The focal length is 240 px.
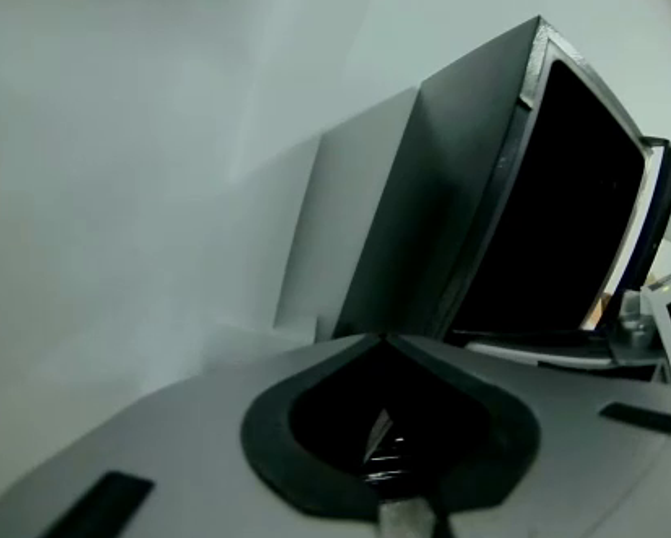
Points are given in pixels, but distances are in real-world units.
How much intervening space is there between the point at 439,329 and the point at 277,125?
0.428 meters

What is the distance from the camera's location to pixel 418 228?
34.1 centimetres

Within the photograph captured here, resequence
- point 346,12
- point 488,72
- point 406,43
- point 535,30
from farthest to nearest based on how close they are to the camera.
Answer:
1. point 406,43
2. point 346,12
3. point 488,72
4. point 535,30

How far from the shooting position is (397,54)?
396 millimetres

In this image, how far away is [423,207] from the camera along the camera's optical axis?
339mm

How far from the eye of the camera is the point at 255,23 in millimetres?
291

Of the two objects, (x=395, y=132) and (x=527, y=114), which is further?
(x=395, y=132)

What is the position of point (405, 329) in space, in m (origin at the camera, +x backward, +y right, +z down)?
(-0.326, 0.092, 0.083)

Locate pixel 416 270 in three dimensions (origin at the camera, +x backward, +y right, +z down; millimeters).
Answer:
(-327, 111, 4)

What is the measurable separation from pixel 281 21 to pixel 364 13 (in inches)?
6.39

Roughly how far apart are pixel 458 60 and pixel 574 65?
196 millimetres

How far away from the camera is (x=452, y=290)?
25.1 centimetres

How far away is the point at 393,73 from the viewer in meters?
0.418

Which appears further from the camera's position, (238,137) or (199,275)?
(199,275)

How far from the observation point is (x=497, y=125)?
0.625 ft

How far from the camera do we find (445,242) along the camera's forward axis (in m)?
0.266

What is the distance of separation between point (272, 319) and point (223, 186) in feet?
1.050

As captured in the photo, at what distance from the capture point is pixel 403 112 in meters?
0.461

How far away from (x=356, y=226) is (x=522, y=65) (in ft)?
1.516

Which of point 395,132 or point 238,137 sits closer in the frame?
point 238,137

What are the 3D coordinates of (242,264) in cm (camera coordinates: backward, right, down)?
(-52.4, -19.8, -0.7)

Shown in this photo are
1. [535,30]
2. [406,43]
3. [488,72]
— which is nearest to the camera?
[535,30]

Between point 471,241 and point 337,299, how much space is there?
474 millimetres
